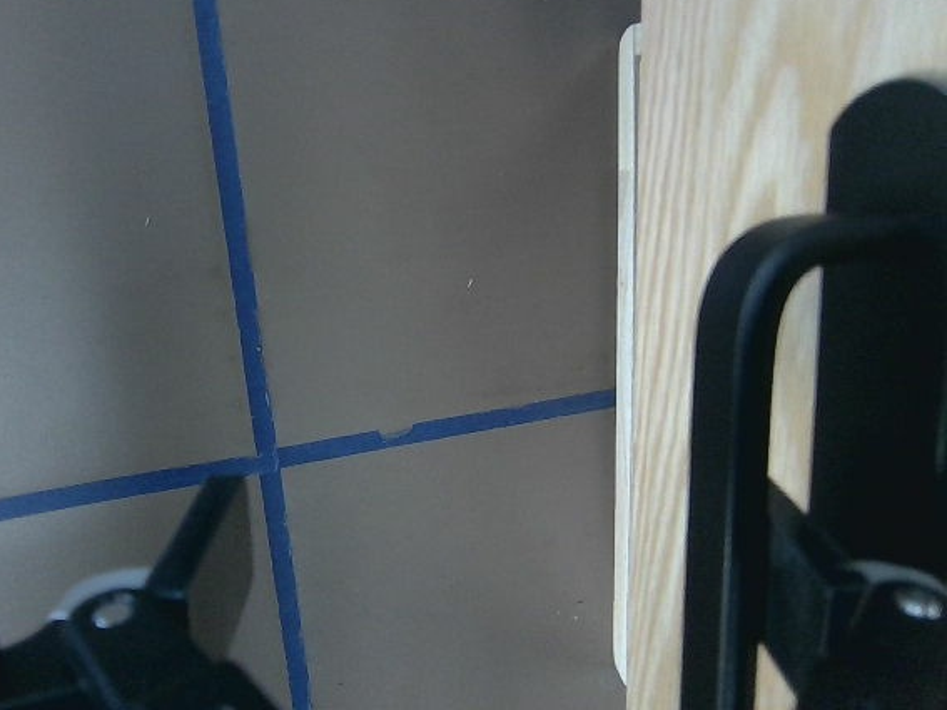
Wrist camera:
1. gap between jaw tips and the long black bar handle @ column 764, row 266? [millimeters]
I'd put it at 71 mm.
